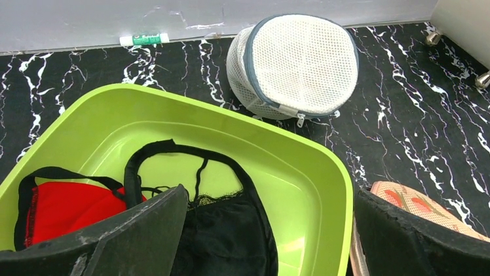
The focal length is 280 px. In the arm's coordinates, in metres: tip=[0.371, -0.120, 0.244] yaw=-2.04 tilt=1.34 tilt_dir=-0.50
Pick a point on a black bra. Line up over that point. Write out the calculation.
Black bra: pixel (225, 256)
Spot straight below the gripper: (248, 253)
Offset right in the picture ≈ -0.027 m
Offset up in the picture ≈ -0.005 m
Picture right, in the arm's axes = (cos(yaw), sin(yaw)) = (cos(-2.04), sin(-2.04)) = (-0.452, -0.892)
Picture up, in the arm's axes = (-sin(yaw), cos(yaw)) = (0.892, -0.452)
Move = offset right × picture right + offset up × picture up = -0.027 × (-0.452, -0.892) + (-0.005) × (0.892, -0.452) = (0.008, 0.026) m
Target = tip + move = (0.371, -0.120) + (0.008, 0.026) = (0.379, -0.094) m
Length of the move = √(0.008² + 0.026²) = 0.027 m
Lined up before the move (within 0.02 m)? 0.027 ≥ 0.02, so no
